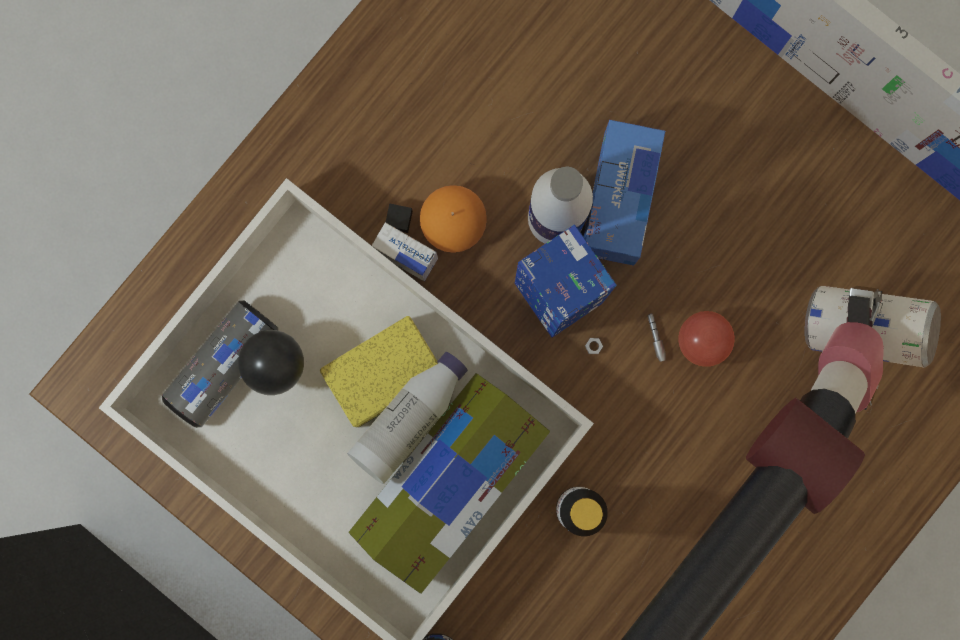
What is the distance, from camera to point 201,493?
173.4 cm

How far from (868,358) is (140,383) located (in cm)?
73.8

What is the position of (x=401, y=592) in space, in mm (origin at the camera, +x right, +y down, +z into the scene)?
(-82, 284, 1723)

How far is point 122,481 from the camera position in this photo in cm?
260.8

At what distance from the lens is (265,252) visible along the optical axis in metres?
1.752

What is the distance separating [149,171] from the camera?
104.24 inches

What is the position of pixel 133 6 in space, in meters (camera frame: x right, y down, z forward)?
(-0.560, -0.507, 2.669)

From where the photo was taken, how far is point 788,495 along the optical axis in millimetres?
1442

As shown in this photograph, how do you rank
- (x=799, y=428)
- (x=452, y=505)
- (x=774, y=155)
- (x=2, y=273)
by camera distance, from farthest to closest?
(x=2, y=273)
(x=774, y=155)
(x=452, y=505)
(x=799, y=428)

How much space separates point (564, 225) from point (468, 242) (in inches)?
5.32

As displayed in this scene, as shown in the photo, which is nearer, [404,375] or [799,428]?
[799,428]

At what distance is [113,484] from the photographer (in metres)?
2.608

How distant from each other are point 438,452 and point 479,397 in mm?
69

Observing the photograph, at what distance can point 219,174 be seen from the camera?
5.779 feet

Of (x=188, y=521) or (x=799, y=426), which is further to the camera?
(x=188, y=521)

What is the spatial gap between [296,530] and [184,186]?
41.48 inches

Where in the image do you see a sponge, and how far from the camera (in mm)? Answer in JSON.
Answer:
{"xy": [377, 370], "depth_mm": 1702}

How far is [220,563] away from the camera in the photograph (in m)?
2.598
